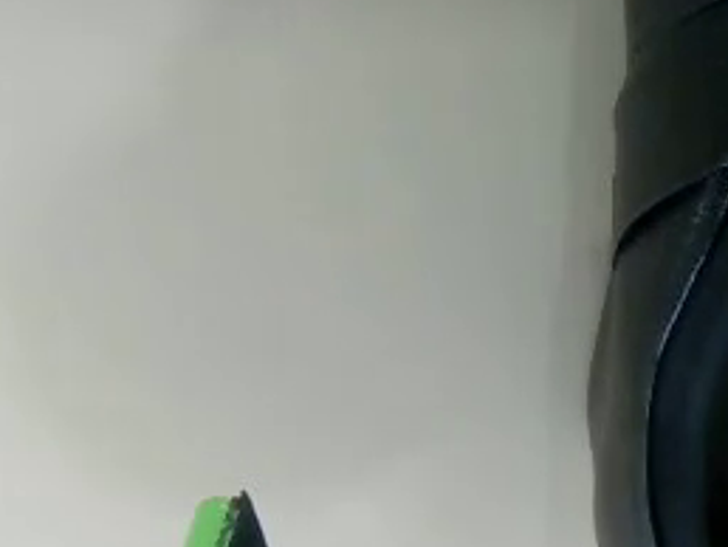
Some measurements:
**Question:** camera to point (x=478, y=367) distance pls
Use a full sentence.
**Answer:** The estimated depth of point (x=478, y=367) from the camera is 23.9 centimetres.

**Question:** Quick one: depth of point (x=419, y=269)? Use a full sentence.
**Answer:** The range from the camera to point (x=419, y=269) is 22.8 centimetres.

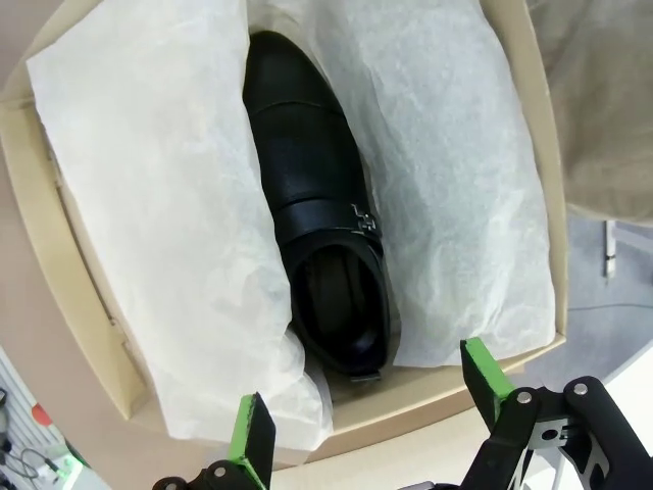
**Question:** camera to point (x=508, y=475) distance pls
Use a full sentence.
**Answer:** The estimated depth of point (x=508, y=475) from the camera is 7.0 centimetres.

**Question:** Quick one: depth of point (x=103, y=421)? Use a full sentence.
**Answer:** The range from the camera to point (x=103, y=421) is 38.1 centimetres.

